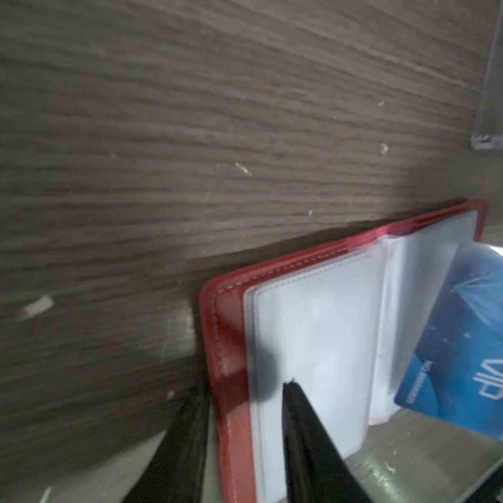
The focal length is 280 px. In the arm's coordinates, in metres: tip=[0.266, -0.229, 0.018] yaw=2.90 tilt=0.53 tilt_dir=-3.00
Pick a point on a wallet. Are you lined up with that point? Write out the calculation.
Wallet: at (318, 317)
Going straight down, the gripper lands at: (233, 398)
Error right in the picture ≈ 0.035 m
Error up in the picture ≈ 0.020 m
Picture right, in the arm's axes = (cos(yaw), sin(yaw)) = (cos(2.90), sin(2.90)) = (-0.971, 0.239)
Picture up, in the arm's axes = (-sin(yaw), cos(yaw)) = (-0.239, -0.971)
Move = error right · picture right + error up · picture up = 0.035 · (-0.971, 0.239) + 0.020 · (-0.239, -0.971) = (-0.039, -0.011) m
Goal = tip + move = (0.266, -0.229) + (-0.039, -0.011) = (0.227, -0.240) m
Distance to move = √((-0.039)² + (-0.011)²) = 0.041 m
Lined up (within 0.02 m)? 0.041 ≥ 0.02, so no
